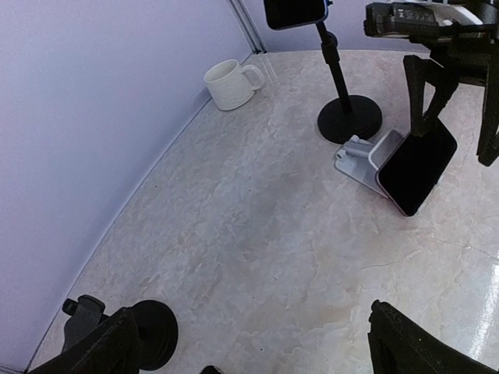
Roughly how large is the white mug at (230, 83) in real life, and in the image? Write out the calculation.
Actual size ≈ 12.0 cm
Edges: (211, 94), (259, 69)
Size in the image = √((259 - 211)² + (94 - 69)²) = 54 px
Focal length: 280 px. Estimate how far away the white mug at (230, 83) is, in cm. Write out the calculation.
Distance = focal length × actual size / size in the image = 280 × 12.0 / 54 = 62.2 cm
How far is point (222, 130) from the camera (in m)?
0.586
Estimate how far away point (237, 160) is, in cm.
50.6
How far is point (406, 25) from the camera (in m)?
0.148
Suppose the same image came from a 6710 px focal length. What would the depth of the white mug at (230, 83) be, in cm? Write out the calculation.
Distance = focal length × actual size / size in the image = 6710 × 12.0 / 54 = 1491.1 cm
